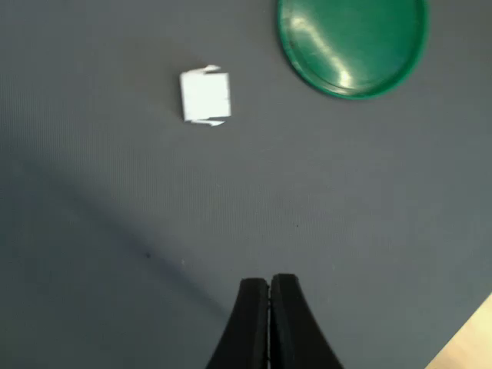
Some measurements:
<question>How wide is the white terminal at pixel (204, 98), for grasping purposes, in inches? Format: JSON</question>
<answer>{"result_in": 1.0}</answer>
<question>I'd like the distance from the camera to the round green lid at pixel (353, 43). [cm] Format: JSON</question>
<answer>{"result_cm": 26.7}</answer>
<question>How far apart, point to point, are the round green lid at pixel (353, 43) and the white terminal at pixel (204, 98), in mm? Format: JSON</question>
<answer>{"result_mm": 93}</answer>
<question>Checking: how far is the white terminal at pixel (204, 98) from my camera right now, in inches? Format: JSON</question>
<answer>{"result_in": 9.6}</answer>
